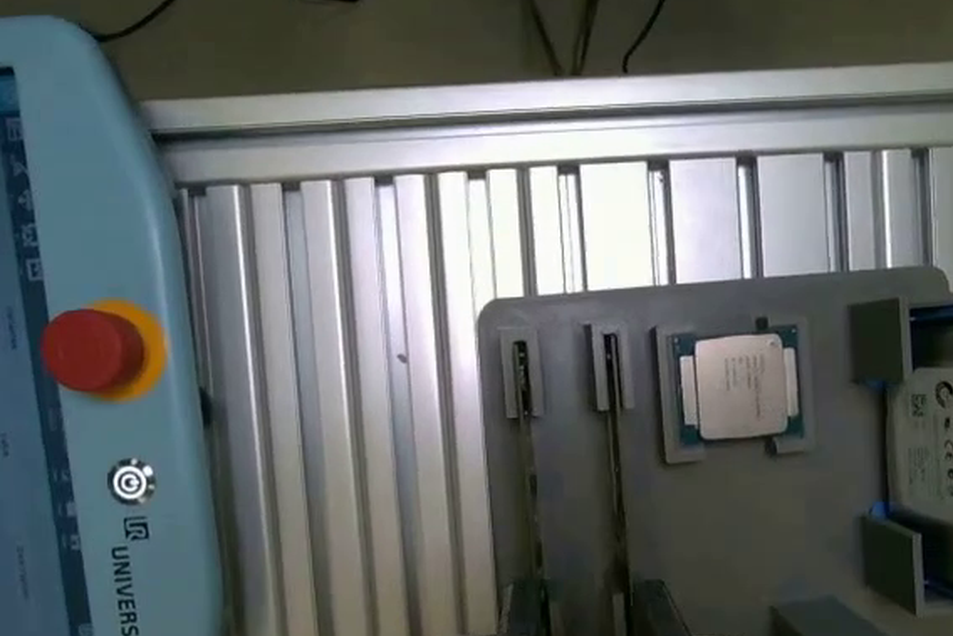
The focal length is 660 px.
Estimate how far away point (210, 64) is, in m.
1.090
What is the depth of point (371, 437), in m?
0.293
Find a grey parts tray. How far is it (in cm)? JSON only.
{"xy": [747, 526], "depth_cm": 29.0}
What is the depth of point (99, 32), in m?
1.087
